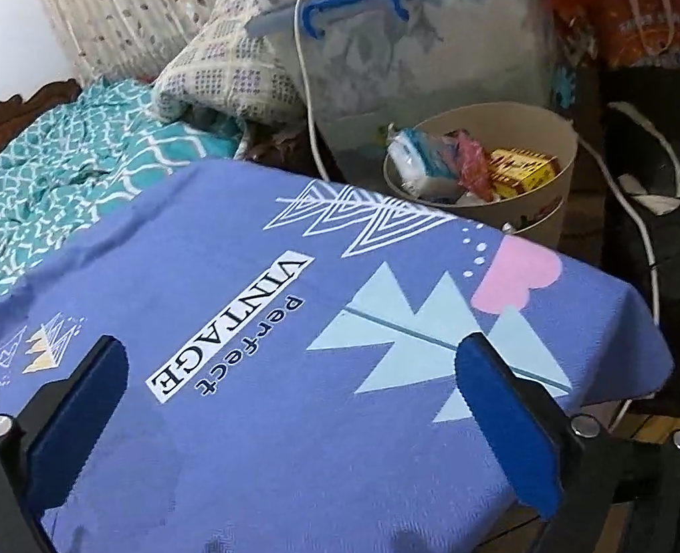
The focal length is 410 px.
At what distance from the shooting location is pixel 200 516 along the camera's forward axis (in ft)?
0.65

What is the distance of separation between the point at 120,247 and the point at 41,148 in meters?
1.68

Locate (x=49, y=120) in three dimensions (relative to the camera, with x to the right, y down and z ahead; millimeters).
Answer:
(-1530, -804, 1673)

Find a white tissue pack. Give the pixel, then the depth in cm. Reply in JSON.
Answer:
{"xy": [414, 162], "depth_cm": 36.6}

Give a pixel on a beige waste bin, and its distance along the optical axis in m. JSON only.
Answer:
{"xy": [524, 136], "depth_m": 0.439}

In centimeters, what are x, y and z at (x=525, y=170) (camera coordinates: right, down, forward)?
(18.0, -9.6, 35.9)

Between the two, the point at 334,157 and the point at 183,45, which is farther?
the point at 183,45

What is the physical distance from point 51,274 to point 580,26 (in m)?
1.33

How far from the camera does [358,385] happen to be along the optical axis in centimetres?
23.9

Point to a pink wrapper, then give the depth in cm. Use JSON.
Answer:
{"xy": [471, 166], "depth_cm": 38.2}

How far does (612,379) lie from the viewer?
223mm

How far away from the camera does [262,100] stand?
0.66m

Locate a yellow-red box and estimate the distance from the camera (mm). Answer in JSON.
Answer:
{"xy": [521, 169], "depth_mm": 367}

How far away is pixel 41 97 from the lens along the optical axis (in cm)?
173.9

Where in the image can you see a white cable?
(303,69)

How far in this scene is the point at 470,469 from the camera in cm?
17.9

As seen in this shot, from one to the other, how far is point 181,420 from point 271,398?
2.69 inches

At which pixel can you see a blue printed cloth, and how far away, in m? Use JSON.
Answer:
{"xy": [291, 336], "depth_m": 0.287}

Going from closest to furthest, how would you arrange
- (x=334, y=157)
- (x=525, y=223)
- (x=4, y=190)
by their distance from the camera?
(x=525, y=223) → (x=334, y=157) → (x=4, y=190)

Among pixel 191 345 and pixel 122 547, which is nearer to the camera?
pixel 122 547

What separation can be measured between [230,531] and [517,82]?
0.56 m

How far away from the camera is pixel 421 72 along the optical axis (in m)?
0.50

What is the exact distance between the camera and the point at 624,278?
48.5 centimetres
